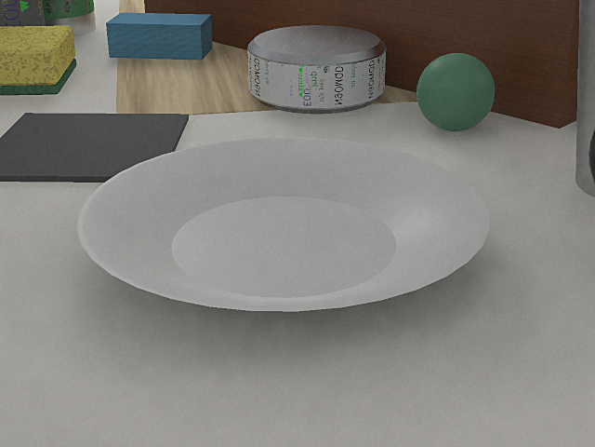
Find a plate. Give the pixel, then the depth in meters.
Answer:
(283, 223), 0.378 meters

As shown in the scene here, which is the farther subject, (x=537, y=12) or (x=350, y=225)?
(x=537, y=12)

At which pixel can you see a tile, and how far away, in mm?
[85, 144], 470 mm

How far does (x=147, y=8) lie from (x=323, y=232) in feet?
1.383

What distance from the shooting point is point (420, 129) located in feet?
1.635

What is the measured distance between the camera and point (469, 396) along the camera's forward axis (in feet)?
0.901

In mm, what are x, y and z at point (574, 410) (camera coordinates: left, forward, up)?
(-84, 268, -57)

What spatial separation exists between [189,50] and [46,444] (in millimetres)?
420

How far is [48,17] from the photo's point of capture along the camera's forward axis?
2.265 feet

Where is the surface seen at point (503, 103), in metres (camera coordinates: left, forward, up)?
(-0.121, 0.517, 0.070)

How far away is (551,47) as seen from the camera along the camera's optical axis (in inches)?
19.07

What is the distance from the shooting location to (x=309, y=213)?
0.387 metres

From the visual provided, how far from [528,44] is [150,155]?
0.718 feet

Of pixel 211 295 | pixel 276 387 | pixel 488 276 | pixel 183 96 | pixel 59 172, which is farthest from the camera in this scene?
pixel 183 96

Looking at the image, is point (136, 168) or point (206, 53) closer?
point (136, 168)

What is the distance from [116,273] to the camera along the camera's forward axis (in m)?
0.306

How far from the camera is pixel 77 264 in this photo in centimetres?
35.5

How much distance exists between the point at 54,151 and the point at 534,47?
26.8 centimetres

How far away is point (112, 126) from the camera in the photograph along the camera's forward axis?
1.629ft
